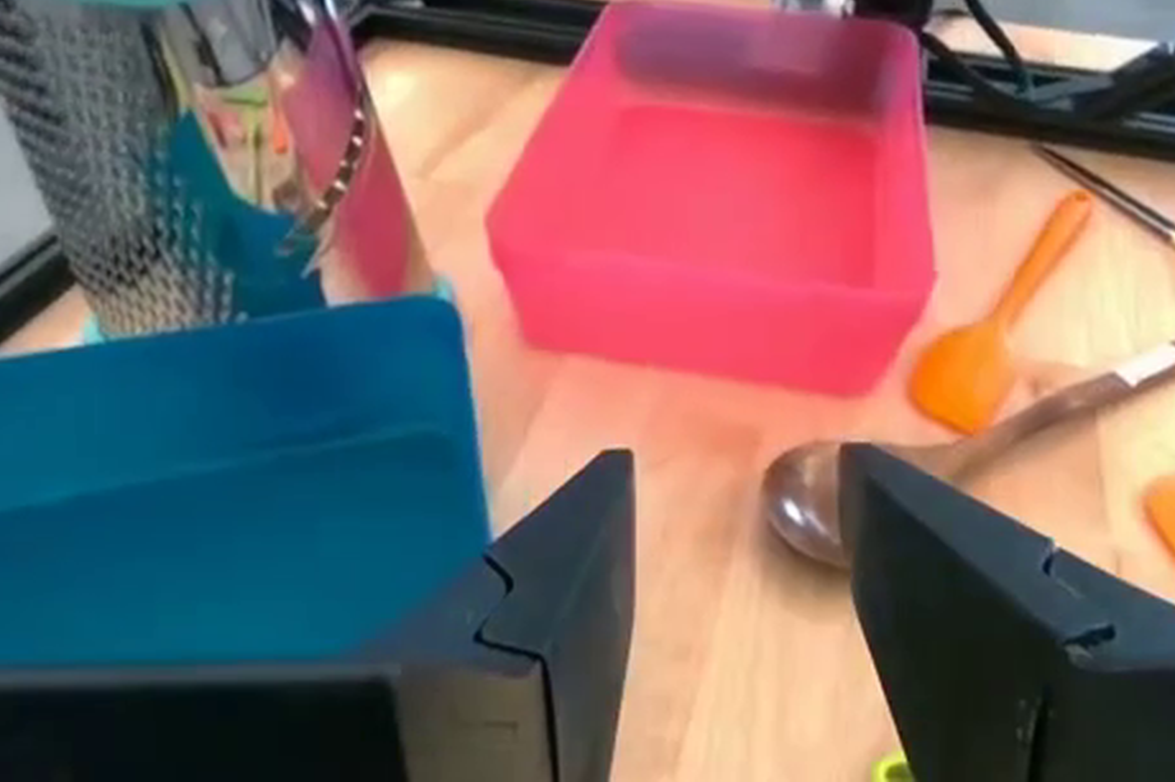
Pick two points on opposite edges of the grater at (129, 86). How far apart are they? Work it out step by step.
True size ≈ 12.3 cm
Edges: (11, 123), (338, 22)
Apparent size = √((338 − 11)² + (123 − 22)²) = 342 px
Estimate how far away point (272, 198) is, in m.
0.298
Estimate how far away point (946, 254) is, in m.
0.443
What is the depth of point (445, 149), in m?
0.506
